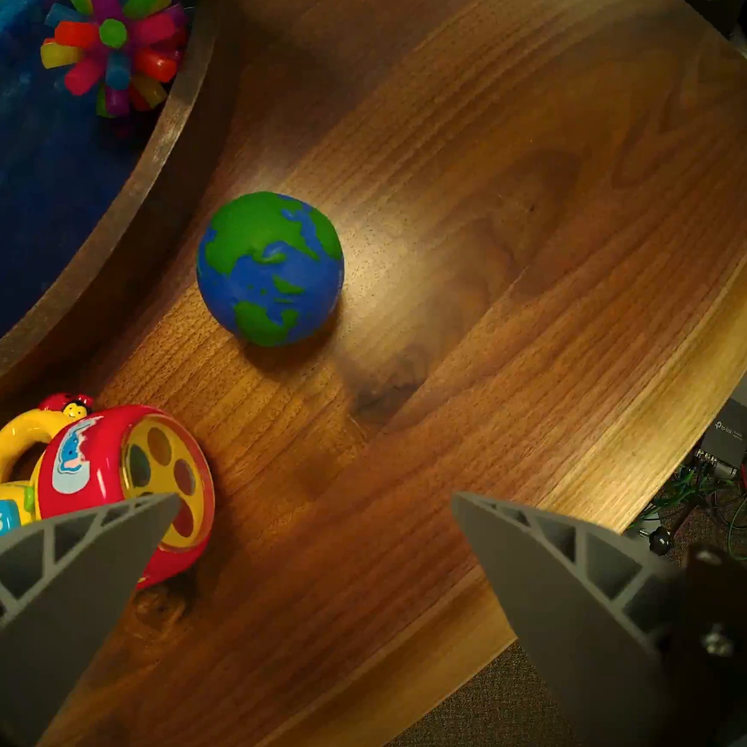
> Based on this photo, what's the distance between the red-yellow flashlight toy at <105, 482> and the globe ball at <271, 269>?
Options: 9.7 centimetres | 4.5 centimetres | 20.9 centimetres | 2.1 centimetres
9.7 centimetres
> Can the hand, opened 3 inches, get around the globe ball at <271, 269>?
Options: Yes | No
Yes
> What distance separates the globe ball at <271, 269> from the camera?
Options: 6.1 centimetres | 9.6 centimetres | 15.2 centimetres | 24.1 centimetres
15.2 centimetres
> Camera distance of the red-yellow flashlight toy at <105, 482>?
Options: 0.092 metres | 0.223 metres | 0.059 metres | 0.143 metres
0.143 metres
